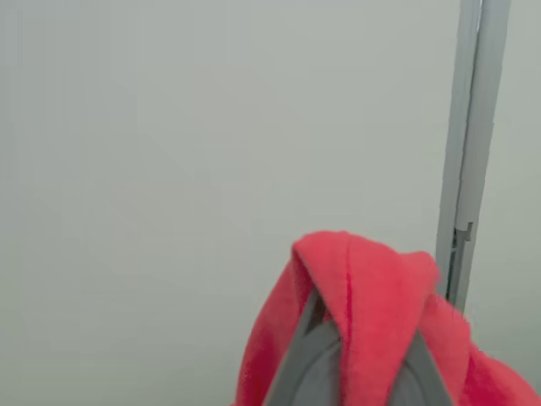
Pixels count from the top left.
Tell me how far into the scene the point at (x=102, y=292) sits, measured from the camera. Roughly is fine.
66 cm
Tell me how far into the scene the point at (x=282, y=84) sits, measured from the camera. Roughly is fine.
59 cm
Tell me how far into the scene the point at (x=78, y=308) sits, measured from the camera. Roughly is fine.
66 cm
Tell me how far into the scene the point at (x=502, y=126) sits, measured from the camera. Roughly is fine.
63 cm
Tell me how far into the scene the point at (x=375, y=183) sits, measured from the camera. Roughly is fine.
64 cm
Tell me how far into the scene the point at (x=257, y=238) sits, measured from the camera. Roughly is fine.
65 cm
